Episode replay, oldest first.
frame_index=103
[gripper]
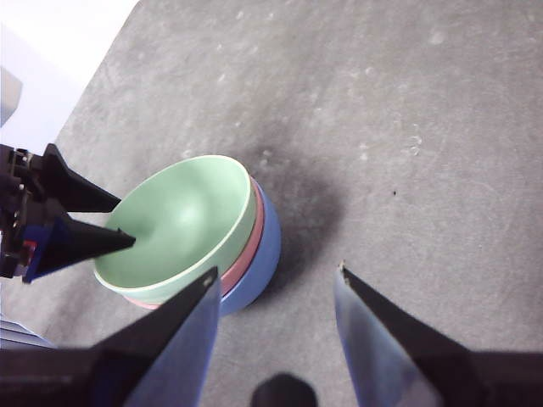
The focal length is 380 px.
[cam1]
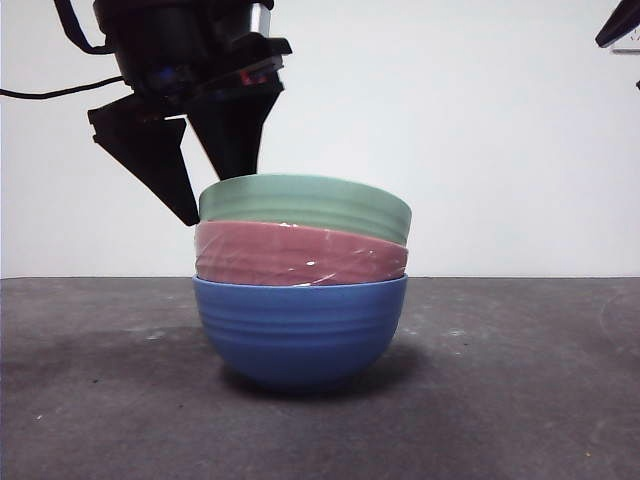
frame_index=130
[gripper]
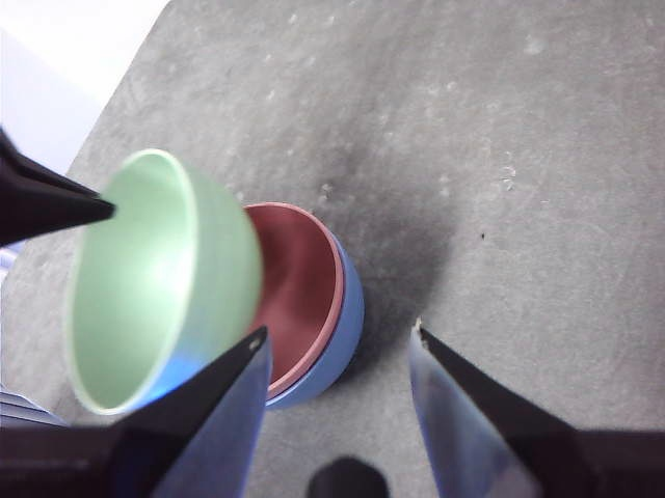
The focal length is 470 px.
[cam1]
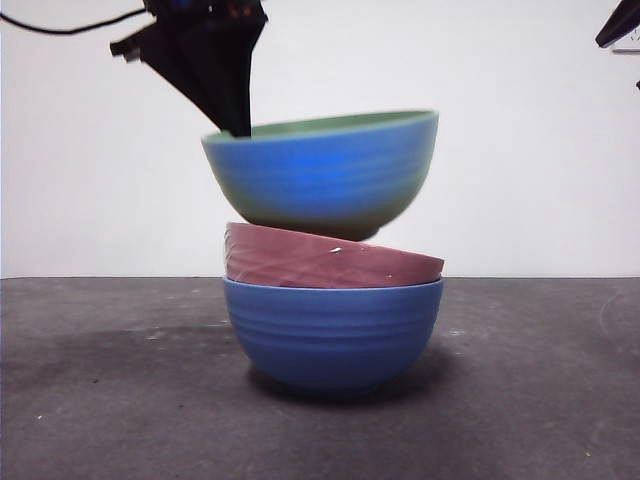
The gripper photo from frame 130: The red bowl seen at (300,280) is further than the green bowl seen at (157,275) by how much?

6.3 cm

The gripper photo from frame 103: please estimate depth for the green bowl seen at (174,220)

39.1 cm

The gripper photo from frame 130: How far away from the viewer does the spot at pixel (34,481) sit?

5.3 cm

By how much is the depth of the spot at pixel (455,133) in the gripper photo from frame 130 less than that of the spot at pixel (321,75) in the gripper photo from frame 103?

6.6 cm

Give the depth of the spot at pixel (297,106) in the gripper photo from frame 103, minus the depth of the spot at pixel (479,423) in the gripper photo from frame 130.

39.2 cm

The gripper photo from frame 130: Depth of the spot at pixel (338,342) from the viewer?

30.9 cm

